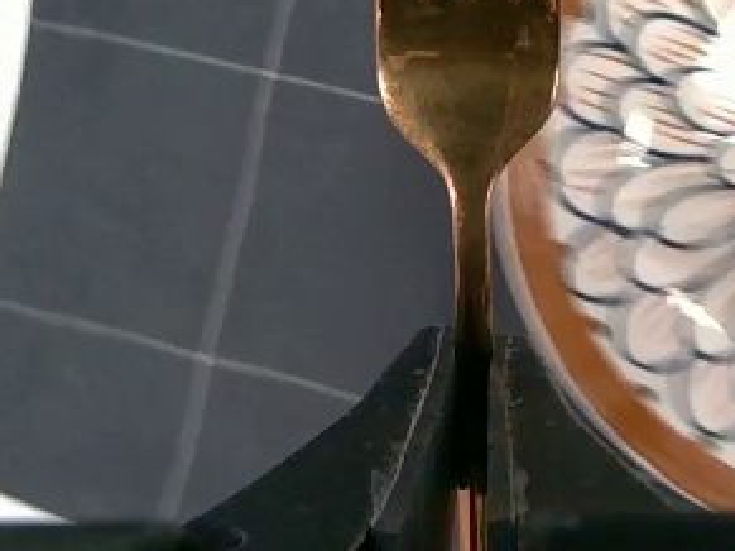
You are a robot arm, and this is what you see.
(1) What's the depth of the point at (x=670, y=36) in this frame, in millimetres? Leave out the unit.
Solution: 252
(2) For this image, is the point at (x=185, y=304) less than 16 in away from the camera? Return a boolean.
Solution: True
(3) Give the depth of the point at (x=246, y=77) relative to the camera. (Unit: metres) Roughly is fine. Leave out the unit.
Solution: 0.29
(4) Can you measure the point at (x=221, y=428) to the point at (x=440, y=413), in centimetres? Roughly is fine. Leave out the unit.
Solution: 20
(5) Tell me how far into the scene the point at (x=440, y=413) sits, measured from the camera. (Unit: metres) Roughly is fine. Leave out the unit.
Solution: 0.12
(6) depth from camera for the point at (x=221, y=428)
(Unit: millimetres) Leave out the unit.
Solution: 312
